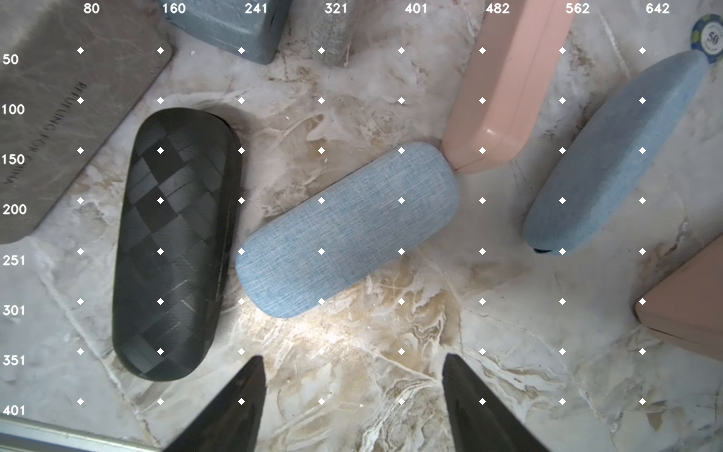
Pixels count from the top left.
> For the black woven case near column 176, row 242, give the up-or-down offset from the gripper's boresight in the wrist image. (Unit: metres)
up 0.013m
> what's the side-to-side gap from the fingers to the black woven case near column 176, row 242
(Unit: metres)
left 0.106m
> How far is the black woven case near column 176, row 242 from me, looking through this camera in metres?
0.149m
